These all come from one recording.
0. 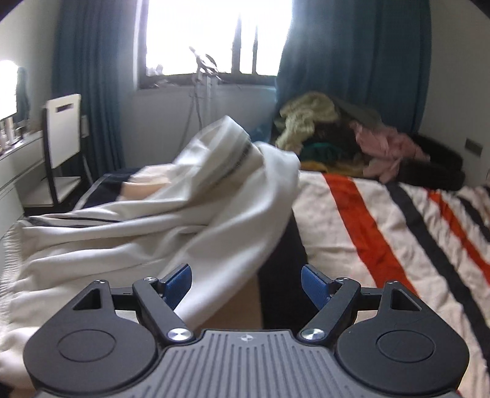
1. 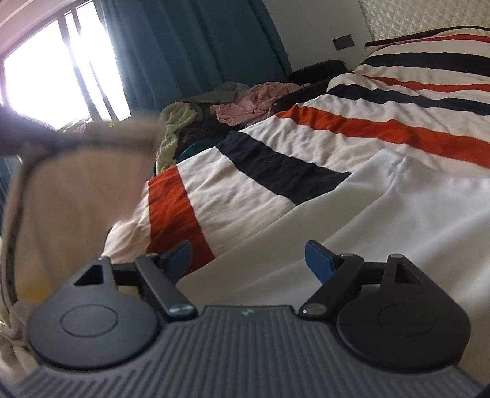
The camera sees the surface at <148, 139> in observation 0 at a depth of 157.7 cm.
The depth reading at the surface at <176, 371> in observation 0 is 4.5 cm.
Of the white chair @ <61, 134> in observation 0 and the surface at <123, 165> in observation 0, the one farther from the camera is the surface at <123, 165> in observation 0.
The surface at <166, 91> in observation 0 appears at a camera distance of 141.5 cm.
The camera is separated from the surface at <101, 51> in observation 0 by 106.9 cm.
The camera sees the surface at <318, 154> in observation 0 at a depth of 120.8 cm.
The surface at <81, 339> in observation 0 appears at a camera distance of 4.8 cm.
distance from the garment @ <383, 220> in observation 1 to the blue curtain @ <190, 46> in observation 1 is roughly 179.6 cm
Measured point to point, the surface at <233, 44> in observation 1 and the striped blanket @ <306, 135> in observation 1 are 156.8 cm apart.
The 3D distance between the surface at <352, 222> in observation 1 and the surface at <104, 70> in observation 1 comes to 197.5 cm.
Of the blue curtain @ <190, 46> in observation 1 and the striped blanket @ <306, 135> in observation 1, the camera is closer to the striped blanket.
